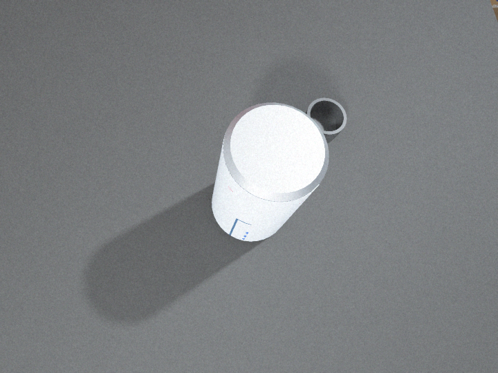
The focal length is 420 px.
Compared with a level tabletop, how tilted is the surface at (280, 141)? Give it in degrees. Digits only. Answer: 0
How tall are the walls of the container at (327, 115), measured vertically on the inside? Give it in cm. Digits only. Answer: 1.8
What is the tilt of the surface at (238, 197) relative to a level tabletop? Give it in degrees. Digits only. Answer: 90
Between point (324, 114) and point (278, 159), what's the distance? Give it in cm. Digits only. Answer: 17.0
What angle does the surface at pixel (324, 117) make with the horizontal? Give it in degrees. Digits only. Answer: 0
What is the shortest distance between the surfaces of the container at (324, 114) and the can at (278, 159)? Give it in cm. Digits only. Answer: 5.4
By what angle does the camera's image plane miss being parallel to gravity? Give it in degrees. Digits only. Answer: 69
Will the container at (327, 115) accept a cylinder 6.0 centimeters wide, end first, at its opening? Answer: Nope.
